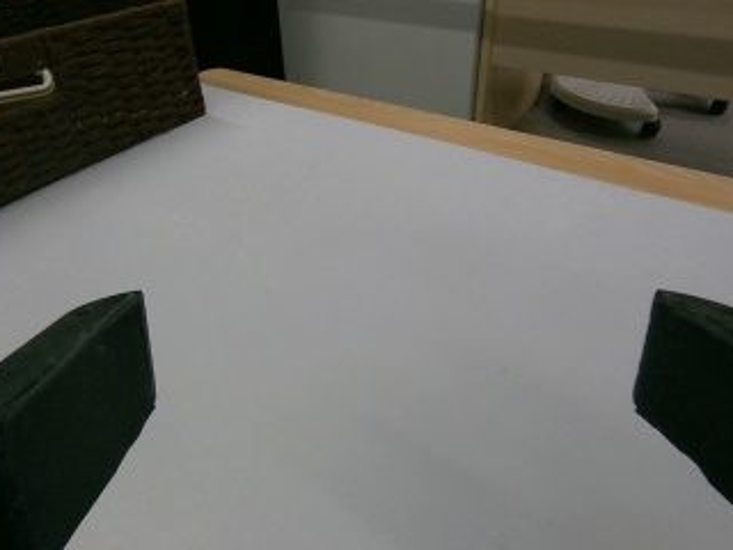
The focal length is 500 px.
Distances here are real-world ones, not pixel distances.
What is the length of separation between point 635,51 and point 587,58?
0.113 meters

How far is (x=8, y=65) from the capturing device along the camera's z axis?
0.379m

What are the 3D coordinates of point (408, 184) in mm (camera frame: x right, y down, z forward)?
(35, -76, 419)

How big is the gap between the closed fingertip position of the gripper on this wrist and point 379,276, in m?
0.221

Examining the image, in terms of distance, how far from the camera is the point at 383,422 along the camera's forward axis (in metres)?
0.248

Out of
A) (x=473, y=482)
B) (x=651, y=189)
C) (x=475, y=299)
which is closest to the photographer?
(x=473, y=482)

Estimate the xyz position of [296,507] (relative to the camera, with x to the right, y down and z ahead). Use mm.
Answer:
(-31, 102, 217)

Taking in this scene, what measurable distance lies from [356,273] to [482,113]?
1.360 meters

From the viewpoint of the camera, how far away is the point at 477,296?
0.314 metres

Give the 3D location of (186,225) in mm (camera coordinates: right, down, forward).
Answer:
(-142, -39, 387)

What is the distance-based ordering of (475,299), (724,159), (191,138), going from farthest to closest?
(724,159) → (191,138) → (475,299)

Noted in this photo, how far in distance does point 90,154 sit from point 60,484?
0.476 m

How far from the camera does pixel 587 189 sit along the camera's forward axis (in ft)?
1.319

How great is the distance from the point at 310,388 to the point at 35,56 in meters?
0.362

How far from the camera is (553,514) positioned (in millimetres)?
212

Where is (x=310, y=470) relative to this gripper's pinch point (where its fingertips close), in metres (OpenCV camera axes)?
(-0.031, 0.085, 0.118)

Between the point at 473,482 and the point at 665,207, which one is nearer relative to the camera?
the point at 473,482

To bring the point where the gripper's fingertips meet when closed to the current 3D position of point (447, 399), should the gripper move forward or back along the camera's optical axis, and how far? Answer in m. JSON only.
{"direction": "forward", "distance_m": 0.144}

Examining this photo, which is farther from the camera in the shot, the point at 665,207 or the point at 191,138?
the point at 191,138

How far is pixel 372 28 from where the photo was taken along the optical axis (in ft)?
4.987

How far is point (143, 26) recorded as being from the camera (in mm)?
455

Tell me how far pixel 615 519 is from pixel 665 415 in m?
0.150

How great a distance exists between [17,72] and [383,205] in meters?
0.312

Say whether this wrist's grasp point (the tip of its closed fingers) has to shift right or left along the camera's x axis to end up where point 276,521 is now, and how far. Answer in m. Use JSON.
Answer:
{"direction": "left", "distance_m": 0.044}

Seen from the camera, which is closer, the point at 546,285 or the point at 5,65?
the point at 546,285

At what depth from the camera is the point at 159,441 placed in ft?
0.800

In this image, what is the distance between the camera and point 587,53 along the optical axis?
4.376 ft
